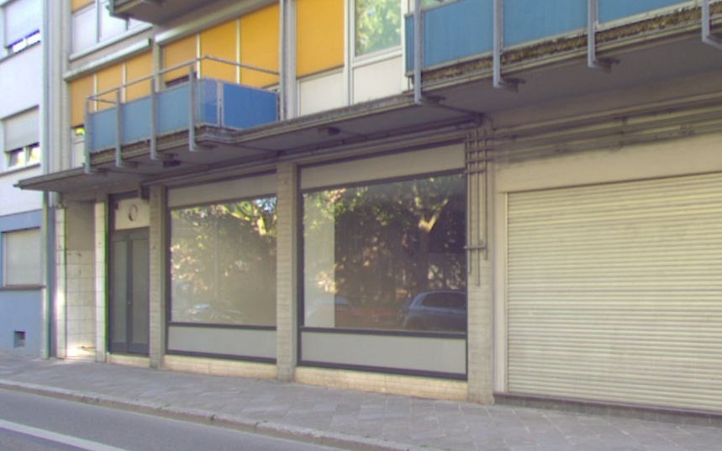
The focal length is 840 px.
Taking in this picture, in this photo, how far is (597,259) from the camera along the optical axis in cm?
932

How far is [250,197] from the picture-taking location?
14.4 meters

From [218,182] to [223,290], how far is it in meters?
2.95

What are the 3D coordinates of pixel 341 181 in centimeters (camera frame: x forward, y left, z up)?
(1266, 26, 63)

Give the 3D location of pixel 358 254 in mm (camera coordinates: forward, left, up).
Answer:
(19587, 30, -675)

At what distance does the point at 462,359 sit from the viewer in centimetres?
1074

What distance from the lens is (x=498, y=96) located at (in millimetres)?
9463

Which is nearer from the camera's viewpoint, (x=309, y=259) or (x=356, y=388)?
(x=356, y=388)

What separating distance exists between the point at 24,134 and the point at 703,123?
17334 millimetres

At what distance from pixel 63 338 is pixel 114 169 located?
5.61m

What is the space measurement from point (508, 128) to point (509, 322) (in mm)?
2344

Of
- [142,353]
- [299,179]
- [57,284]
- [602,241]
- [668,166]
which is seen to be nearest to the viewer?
[668,166]

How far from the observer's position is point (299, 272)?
43.4 feet

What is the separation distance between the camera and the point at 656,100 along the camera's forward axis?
28.8 feet

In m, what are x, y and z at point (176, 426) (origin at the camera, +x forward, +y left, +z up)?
(10.63, 2.28, -2.44)

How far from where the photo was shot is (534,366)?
9847 millimetres

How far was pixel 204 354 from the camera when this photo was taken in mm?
15188

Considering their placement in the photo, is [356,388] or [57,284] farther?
[57,284]

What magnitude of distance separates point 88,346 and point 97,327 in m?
1.75

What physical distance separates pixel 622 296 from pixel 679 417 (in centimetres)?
142

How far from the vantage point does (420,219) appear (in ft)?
69.1

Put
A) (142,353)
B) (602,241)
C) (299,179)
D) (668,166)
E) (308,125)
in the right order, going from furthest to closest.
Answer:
1. (142,353)
2. (299,179)
3. (308,125)
4. (602,241)
5. (668,166)

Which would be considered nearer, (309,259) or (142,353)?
(309,259)
